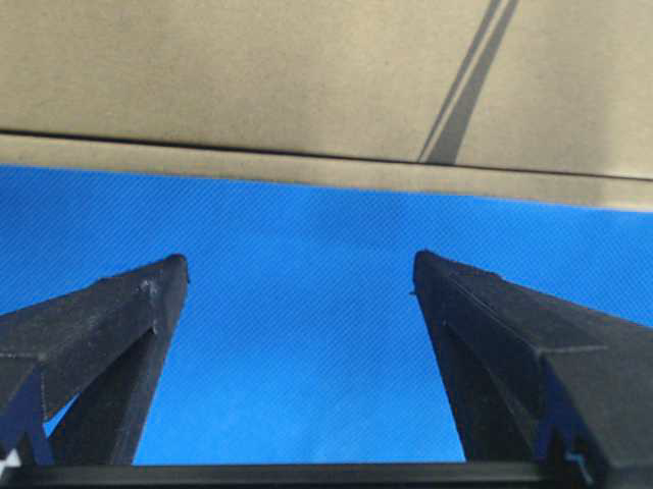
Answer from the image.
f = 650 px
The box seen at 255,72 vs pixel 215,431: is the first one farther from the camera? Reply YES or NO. NO
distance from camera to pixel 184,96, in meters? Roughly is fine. about 0.13 meters
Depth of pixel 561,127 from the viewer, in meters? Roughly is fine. about 0.13 meters
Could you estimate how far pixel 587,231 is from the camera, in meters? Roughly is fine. about 0.21 meters
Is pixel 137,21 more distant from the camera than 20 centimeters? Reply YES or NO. NO
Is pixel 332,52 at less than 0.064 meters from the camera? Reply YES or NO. NO
